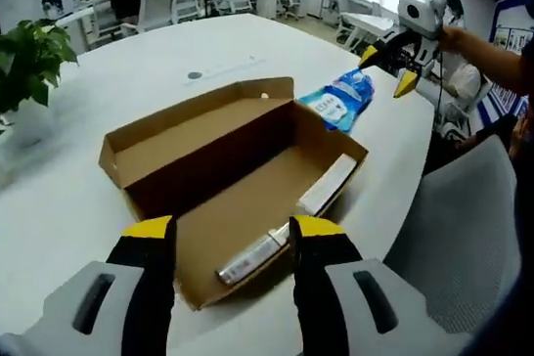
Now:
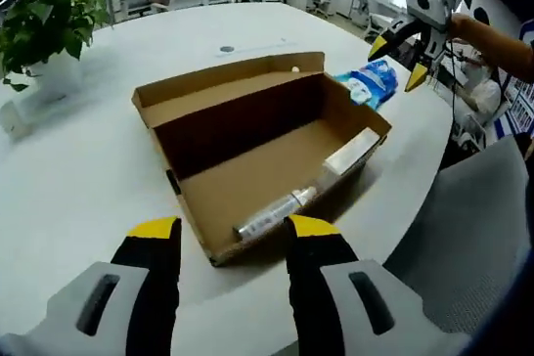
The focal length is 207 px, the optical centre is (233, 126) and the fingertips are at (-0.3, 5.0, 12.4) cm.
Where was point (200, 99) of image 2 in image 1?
[170, 140]
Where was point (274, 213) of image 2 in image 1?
[251, 255]
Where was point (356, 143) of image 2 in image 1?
[331, 175]
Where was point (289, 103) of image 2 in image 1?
[260, 137]
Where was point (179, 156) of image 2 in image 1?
[153, 205]
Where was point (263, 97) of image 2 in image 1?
[234, 135]
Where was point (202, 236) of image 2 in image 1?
[183, 288]
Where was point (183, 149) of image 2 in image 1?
[157, 196]
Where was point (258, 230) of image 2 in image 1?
[238, 273]
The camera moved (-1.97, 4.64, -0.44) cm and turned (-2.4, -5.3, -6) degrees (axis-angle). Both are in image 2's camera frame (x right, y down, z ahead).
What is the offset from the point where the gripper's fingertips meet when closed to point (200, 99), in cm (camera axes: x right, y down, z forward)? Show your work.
Same point in image 1: (170, 140)
Lens distortion: small
With the camera's turn undone = (170, 140) rotated by (2.4, 5.3, 6) degrees = (190, 126)
Shift in y = 126 - 99 = 27 px
Pixels from centre = 126 - 126 = 0 px
Depth = (focal length * move down - pixels from centre * move ahead) / shift = (207 * 4.64 - 0 * (-0.44)) / 27 = (960.48 - 0) / 27 = 960.48 / 27 = 35.6 cm
Right of the camera ~ -5.9 cm
Down from the camera ~ -4.8 cm
From the fingertips = (right, down, depth) - fingertips = (-5.9, -4.8, 35.6) - (-0.3, 5.0, 12.4) = (-5.6, -9.8, 23.2) cm
Between the fingers? no
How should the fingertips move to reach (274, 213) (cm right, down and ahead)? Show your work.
Same point in image 1: (251, 255)
Lens distortion: too large to triangulate
Depth by eye ~ 21.5 cm
Right of the camera ~ 4.5 cm
Down from the camera ~ 9.8 cm
From the fingertips = (right, down, depth) - fingertips = (4.5, 9.8, 21.5) - (-0.3, 5.0, 12.4) = (4.8, 4.8, 9.1) cm
Between the fingers? no
